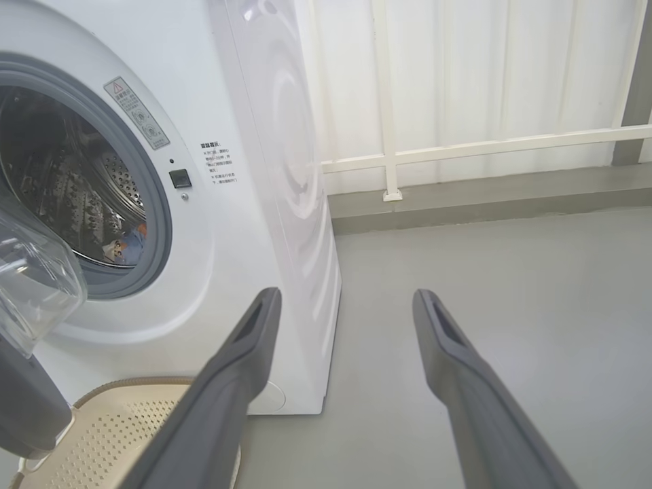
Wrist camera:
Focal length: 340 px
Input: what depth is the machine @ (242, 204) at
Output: 40.7 cm
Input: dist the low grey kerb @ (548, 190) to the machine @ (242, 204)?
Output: 120.3 cm
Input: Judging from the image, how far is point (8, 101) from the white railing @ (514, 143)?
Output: 138.5 cm
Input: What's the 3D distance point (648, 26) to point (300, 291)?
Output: 139.0 cm
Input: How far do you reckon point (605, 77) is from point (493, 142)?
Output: 40.8 cm
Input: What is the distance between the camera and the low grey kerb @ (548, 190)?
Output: 118.9 cm
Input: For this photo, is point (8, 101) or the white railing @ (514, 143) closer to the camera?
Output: point (8, 101)
